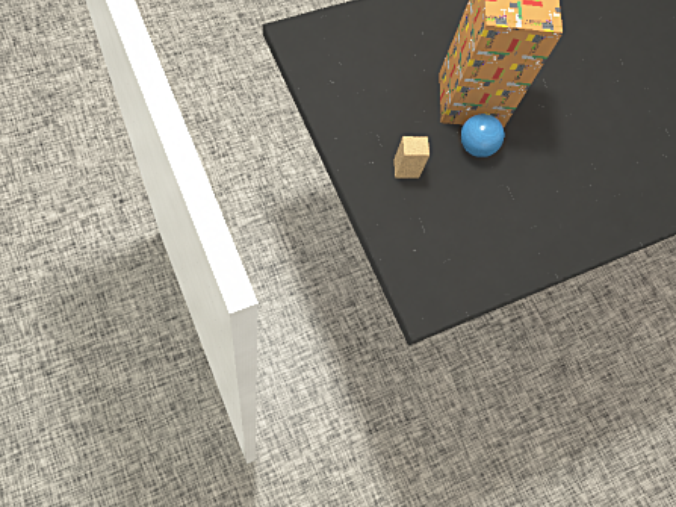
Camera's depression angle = 68°
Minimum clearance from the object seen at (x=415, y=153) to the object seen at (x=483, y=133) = 70 millimeters
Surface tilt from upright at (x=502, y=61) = 0°
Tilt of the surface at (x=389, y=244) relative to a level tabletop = 0°
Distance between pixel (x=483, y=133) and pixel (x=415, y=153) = 120 millimeters
